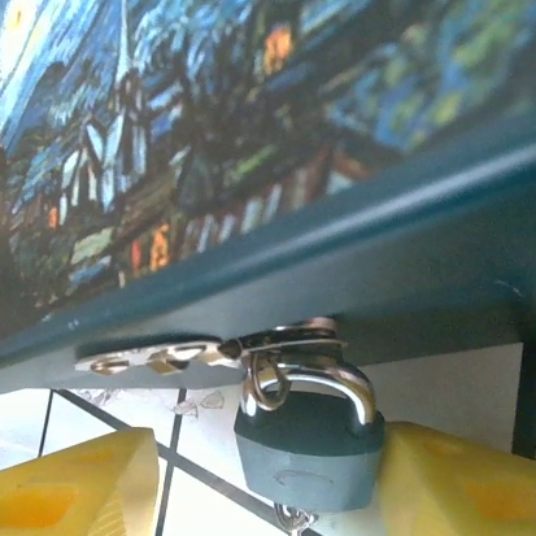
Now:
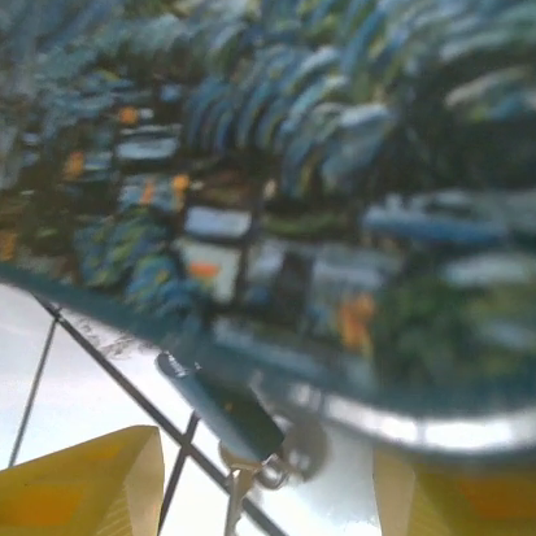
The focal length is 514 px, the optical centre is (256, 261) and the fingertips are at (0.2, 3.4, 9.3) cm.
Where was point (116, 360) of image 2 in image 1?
[107, 405]
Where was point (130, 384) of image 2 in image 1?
[121, 424]
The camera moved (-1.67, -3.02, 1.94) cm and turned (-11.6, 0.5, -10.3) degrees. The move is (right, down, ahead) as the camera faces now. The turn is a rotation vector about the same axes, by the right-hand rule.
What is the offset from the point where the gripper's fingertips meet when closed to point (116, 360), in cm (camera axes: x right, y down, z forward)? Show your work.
Match in image 1: (107, 405)
Lens distortion: small
With the camera's turn undone = (107, 405) rotated by (11.6, -0.5, 10.3) degrees = (93, 270)
Shift in y = 270 - 360 = -90 px
Pixels from centre = 270 - 261 = 9 px
Depth = (focal length × move down - pixels from centre × move ahead) / shift = (514 × (-3.02) - 9 × 1.94) / (-90) = (-1552.28 - 17.46) / (-90) = -1569.74 / (-90) = 17.4 cm
Right of the camera = (x - centre x) × depth / focal length = (116 - 256) × 17.4 / 514 = -4.7 cm
Down from the camera = (y - centre y) × depth / focal length = (360 - 261) × 17.4 / 514 = 3.4 cm
From the fingertips = (right, down, depth) - fingertips = (-4.7, 3.4, 17.4) - (0.2, 3.4, 9.3) = (-4.9, 0.0, 8.1) cm
Between the fingers? no
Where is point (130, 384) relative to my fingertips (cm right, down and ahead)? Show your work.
Match in image 1: (121, 424)
Lens distortion: small
With the camera's turn undone = (121, 424) rotated by (11.6, -0.5, 10.3) degrees = (104, 290)
Shift in y = 290 - 384 = -94 px
Pixels from centre = 290 - 261 = 29 px
Depth = (focal length × move down - pixels from centre × move ahead) / shift = (514 × (-3.02) - 29 × 1.94) / (-94) = (-1552.28 - 56.26) / (-94) = -1608.54 / (-94) = 17.1 cm
Right of the camera = (x - centre x) × depth / focal length = (130 - 256) × 17.1 / 514 = -4.2 cm
Down from the camera = (y - centre y) × depth / focal length = (384 - 261) × 17.1 / 514 = 4.1 cm
From the fingertips = (right, down, depth) - fingertips = (-4.2, 4.1, 17.1) - (0.2, 3.4, 9.3) = (-4.4, 0.7, 7.8) cm
Between the fingers? no
